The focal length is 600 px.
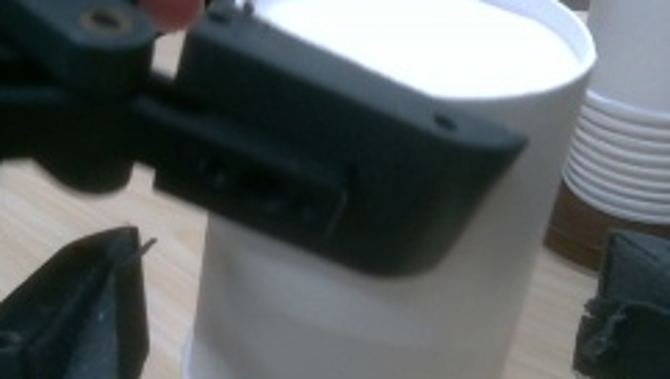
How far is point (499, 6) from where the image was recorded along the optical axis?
0.361ft

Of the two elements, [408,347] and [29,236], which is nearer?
[408,347]

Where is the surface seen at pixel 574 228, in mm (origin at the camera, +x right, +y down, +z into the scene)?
(96, 16, 245)

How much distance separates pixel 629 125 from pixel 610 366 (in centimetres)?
13.8

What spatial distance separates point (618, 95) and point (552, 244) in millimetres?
64

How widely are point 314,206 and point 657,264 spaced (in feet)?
0.233

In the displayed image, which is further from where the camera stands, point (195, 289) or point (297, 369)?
point (195, 289)

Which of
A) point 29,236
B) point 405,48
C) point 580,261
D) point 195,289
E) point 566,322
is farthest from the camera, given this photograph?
point 29,236

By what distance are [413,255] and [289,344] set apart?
0.038 m

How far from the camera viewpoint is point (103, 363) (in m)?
0.090

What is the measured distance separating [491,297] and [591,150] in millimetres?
164

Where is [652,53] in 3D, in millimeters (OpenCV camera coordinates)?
(107, -46, 210)

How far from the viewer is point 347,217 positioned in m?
0.071

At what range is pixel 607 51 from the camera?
0.222 metres

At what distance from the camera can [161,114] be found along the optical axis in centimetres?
5.4

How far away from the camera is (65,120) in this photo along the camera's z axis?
0.178 feet

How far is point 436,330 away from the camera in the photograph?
0.100m

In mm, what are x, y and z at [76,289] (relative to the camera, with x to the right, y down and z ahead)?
(-39, 15, 89)

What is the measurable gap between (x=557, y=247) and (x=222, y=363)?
173mm

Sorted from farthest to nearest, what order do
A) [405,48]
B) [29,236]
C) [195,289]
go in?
[29,236] > [195,289] > [405,48]

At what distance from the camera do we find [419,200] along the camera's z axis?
0.070 meters

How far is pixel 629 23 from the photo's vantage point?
212 millimetres

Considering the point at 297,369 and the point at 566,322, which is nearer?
the point at 297,369
